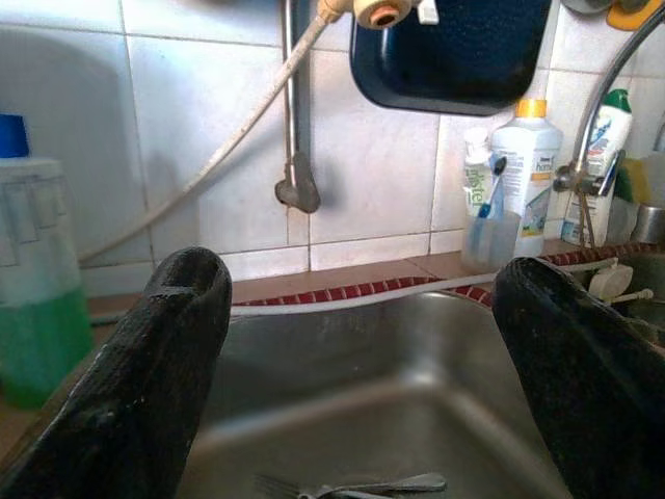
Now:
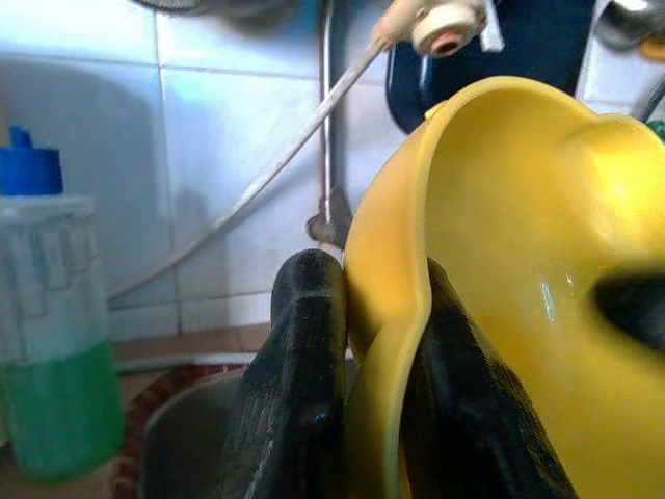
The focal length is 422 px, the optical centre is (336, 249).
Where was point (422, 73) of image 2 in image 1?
[383, 41]
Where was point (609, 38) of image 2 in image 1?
[572, 6]
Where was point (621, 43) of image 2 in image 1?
[584, 10]
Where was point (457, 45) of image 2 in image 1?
[395, 18]
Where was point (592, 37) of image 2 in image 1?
[557, 4]
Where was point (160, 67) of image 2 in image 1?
[126, 35]
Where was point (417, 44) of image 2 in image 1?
[357, 16]
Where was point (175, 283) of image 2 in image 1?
[149, 242]
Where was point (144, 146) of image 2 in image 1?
[115, 112]
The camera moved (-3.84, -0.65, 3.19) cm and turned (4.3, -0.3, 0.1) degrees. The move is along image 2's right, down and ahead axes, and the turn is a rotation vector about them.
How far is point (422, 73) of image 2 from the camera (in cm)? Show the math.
In image 1: (383, 41)
Lens distortion: small
Without the rotation = (383, 41) rotated by (-4.3, 0.3, -0.1) degrees = (383, 79)
Parallax in x = 383 - 422 = -39 px
Pixels from centre = 383 - 336 = 47 px
Depth = (focal length * move right - pixels from centre * move ahead) / parallax = (422 * (-3.84) - 47 * 3.19) / (-39) = (-1620.48 - 149.93) / (-39) = -1770.41 / (-39) = 45.4 cm
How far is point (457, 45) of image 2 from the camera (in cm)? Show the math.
In image 1: (395, 18)
Lens distortion: small
Without the rotation = (395, 18) rotated by (-4.3, 0.3, -0.1) degrees = (395, 57)
Parallax in x = 395 - 457 = -62 px
Pixels from centre = 395 - 336 = 59 px
Depth = (focal length * move right - pixels from centre * move ahead) / parallax = (422 * (-3.84) - 59 * 3.19) / (-62) = (-1620.48 - 188.21) / (-62) = -1808.69 / (-62) = 29.2 cm
